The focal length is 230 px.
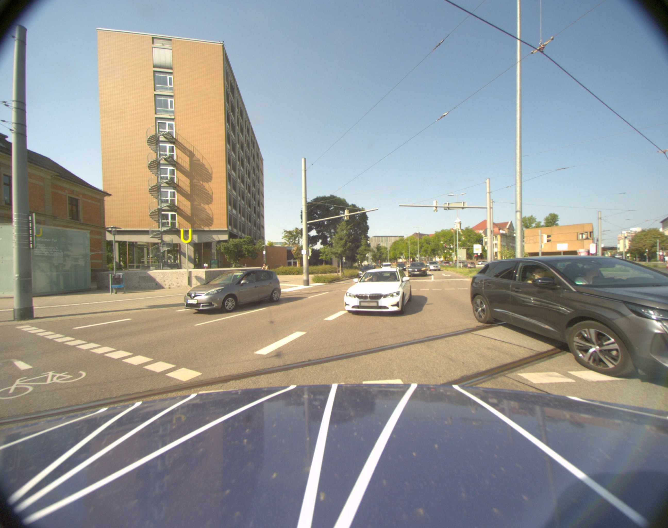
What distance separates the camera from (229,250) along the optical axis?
37155 millimetres

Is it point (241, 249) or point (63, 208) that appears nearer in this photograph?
point (63, 208)

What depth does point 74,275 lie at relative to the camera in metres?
15.5

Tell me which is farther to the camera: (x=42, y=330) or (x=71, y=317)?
(x=71, y=317)

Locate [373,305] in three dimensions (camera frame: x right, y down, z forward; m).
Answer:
(1.19, 1.19, 7.27)

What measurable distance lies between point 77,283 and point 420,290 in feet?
74.1

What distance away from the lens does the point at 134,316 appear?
30.6ft

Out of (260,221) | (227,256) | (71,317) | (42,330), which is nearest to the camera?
(42,330)

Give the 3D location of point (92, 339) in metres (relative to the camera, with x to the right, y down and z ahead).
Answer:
(-6.38, 1.92, 6.17)

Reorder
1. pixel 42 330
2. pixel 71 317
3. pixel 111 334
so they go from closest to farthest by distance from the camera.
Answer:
pixel 111 334 < pixel 42 330 < pixel 71 317

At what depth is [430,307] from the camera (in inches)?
355

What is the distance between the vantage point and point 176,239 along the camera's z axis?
37.8 metres

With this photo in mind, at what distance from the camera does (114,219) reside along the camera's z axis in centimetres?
3617

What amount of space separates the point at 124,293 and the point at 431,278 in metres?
25.2

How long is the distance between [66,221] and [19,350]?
2826 centimetres

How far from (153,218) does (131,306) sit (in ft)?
102

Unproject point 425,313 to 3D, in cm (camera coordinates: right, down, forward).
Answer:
(304, 158, 788)

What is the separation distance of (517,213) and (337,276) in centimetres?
1952

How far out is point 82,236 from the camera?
16.1m

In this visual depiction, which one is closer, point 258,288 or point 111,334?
point 111,334

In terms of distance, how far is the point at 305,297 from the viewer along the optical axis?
13.4 metres

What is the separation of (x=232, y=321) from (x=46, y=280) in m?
15.2

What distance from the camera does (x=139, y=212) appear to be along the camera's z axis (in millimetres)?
36717
